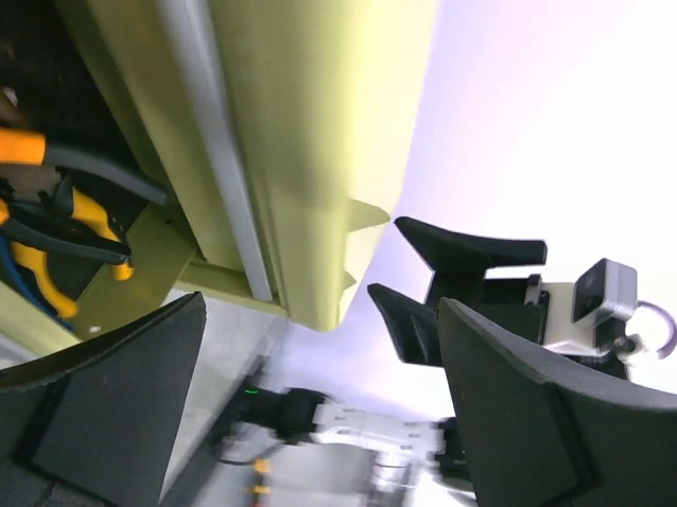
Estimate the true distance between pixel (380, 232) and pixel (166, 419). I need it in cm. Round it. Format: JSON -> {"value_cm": 22}
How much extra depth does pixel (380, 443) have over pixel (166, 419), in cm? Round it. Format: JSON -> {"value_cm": 53}
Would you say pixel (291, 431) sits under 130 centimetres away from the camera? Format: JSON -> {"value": true}
